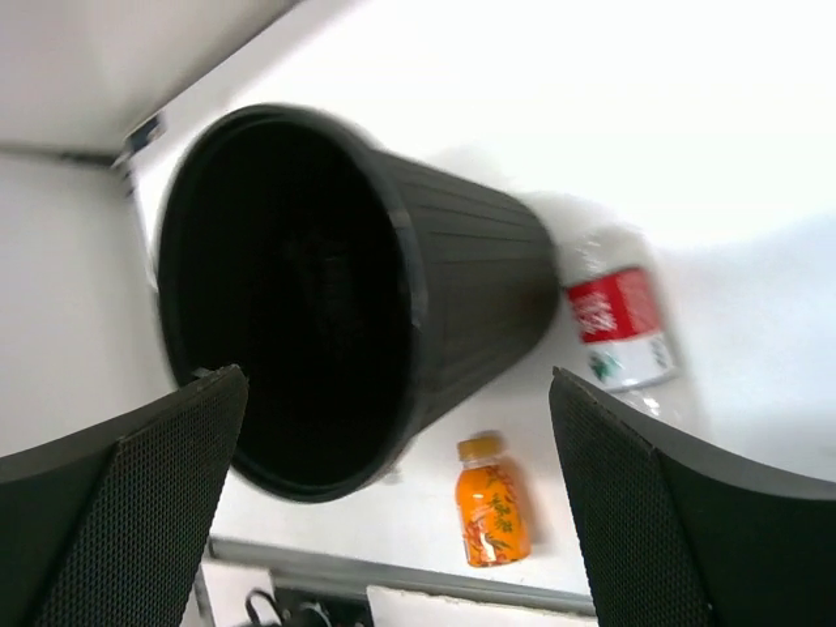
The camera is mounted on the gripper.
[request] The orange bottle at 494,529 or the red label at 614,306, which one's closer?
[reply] The red label
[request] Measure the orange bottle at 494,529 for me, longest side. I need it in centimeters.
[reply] 11.5 centimeters
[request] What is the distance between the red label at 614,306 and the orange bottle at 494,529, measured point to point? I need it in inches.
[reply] 9.3 inches
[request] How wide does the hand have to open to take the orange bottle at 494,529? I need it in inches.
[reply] 2.2 inches
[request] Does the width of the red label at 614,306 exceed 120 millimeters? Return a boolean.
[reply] False
